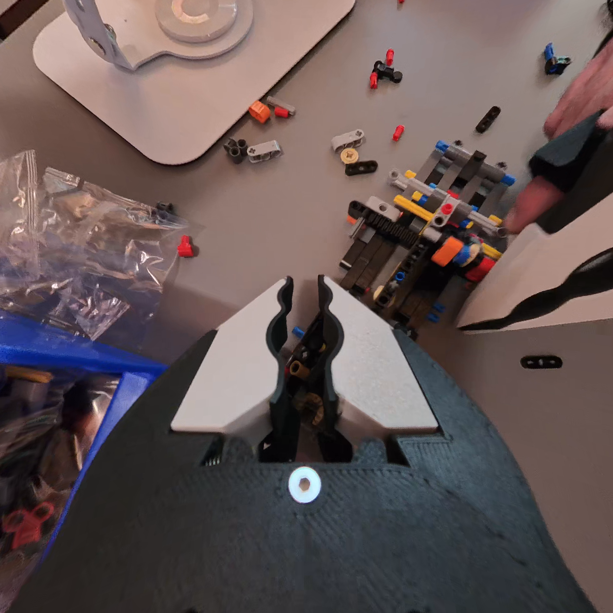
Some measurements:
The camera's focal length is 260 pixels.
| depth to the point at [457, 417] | 6.5 cm |
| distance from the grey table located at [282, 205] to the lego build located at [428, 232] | 9.9 cm |
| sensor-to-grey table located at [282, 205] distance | 18.3 cm |
